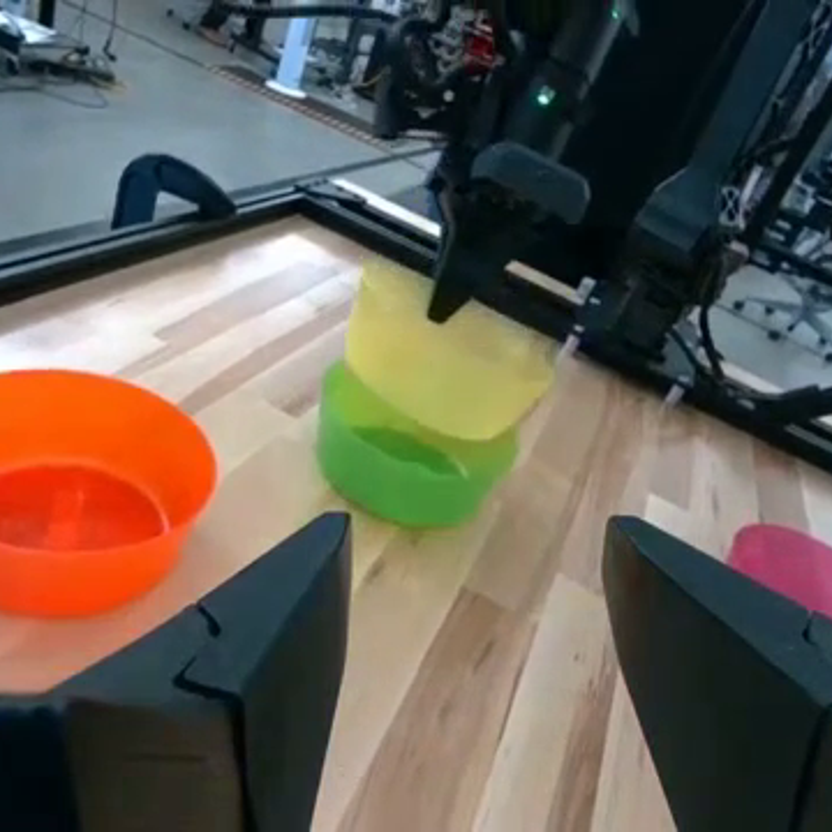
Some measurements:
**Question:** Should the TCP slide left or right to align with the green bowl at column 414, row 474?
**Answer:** left

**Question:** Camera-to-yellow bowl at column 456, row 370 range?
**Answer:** 37.9 cm

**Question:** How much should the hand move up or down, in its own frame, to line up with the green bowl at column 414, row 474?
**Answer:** down 10.2 cm

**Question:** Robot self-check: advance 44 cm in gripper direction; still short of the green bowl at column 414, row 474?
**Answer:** no

